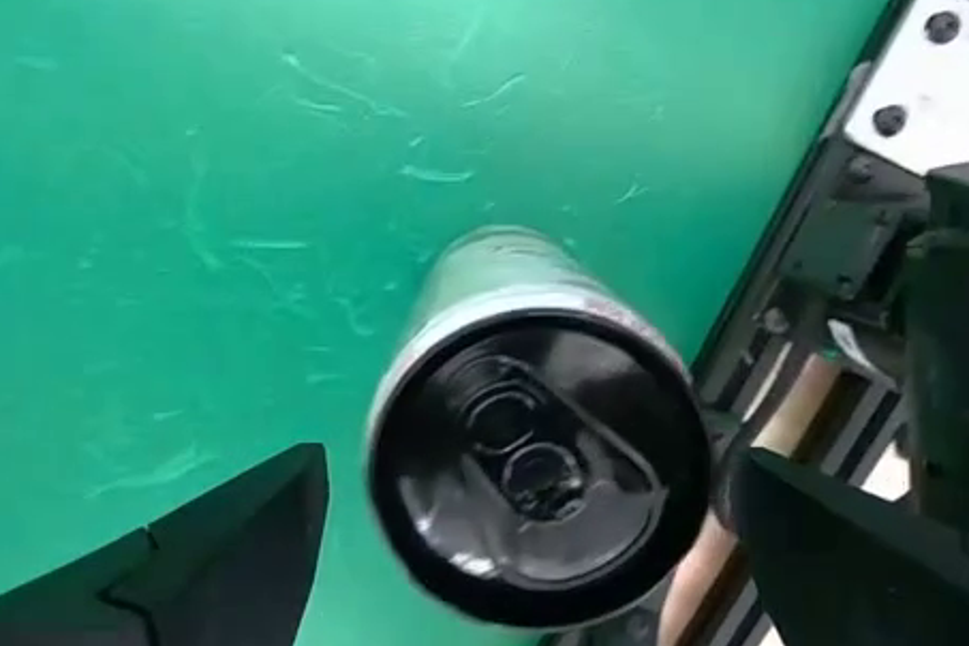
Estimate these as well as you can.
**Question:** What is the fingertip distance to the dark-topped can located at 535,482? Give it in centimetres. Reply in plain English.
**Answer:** Straight-line range from the fingertips to the dark-topped can located at 535,482: 1.4 cm.

